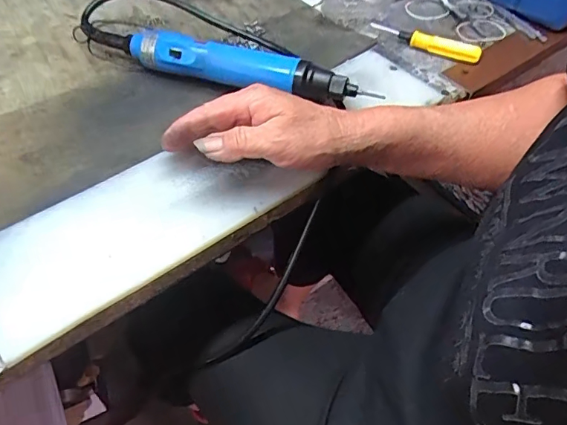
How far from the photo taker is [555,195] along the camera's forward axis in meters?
0.25

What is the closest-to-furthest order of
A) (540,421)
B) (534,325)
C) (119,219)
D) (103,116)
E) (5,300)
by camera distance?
1. (540,421)
2. (534,325)
3. (5,300)
4. (119,219)
5. (103,116)

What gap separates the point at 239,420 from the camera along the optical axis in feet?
1.23

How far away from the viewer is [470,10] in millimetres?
535

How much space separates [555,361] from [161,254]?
0.756 feet

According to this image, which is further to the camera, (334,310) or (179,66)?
(334,310)

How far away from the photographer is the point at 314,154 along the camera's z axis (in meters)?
0.32

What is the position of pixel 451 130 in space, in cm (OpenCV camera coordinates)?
(11.7, -5.7, 34.1)

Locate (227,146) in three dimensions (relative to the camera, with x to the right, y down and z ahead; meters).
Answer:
(-0.037, -0.044, 0.316)

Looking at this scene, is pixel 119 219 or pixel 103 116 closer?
pixel 119 219

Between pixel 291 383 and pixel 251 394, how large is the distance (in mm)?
34

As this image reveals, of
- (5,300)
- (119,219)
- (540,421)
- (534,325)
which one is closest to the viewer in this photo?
(540,421)

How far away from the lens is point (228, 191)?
35.5 centimetres

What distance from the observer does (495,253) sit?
0.834 ft

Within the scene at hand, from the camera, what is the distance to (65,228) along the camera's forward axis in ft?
1.07

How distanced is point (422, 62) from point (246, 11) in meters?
0.19

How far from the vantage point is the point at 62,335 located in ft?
0.94

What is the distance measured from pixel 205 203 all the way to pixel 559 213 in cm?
22.0

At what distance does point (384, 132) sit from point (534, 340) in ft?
0.56

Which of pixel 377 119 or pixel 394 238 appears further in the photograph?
pixel 394 238

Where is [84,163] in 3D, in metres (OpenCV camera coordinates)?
(-0.158, -0.038, 0.374)

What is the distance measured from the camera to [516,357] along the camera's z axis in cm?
20.6

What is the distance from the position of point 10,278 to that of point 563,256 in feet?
1.03
